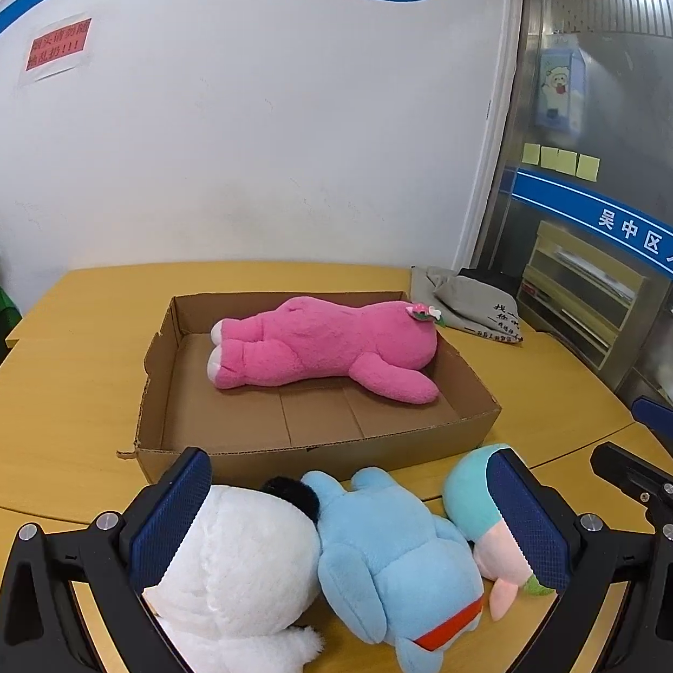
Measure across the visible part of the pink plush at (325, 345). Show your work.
True size ≈ 36.0 cm
Edges: (211, 337), (433, 354)
Apparent size = sqrt((433 - 211)^2 + (354 - 337)^2) = 223 px
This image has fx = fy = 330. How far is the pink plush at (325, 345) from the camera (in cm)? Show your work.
Depth = focal length * true size / apparent size = 330 * 36.0 / 223 = 53.3 cm
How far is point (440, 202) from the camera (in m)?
1.022
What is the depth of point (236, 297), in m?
0.562
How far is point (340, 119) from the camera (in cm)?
78.6
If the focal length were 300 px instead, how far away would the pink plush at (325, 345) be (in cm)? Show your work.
Depth = focal length * true size / apparent size = 300 * 36.0 / 223 = 48.4 cm
